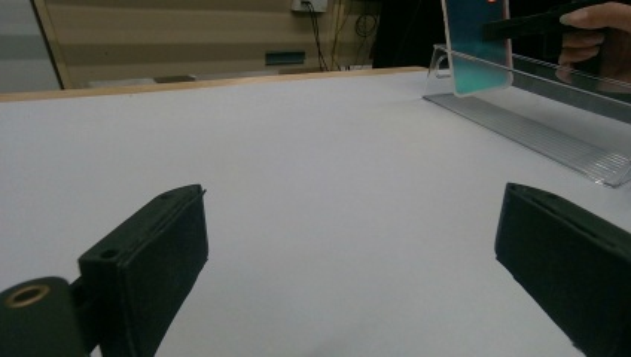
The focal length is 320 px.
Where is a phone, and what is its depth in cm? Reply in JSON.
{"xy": [478, 78], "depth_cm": 40.2}
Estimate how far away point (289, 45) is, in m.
1.542
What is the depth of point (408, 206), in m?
0.243
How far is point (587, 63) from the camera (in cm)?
37.3
